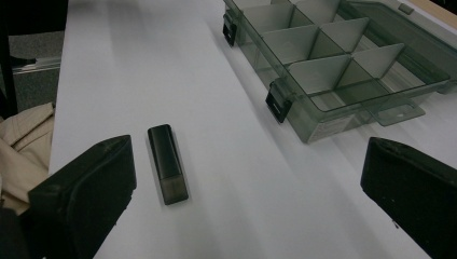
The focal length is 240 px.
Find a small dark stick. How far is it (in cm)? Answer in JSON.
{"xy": [167, 163], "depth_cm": 16.6}
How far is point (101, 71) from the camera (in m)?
0.234
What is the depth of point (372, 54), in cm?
21.0
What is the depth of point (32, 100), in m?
1.046
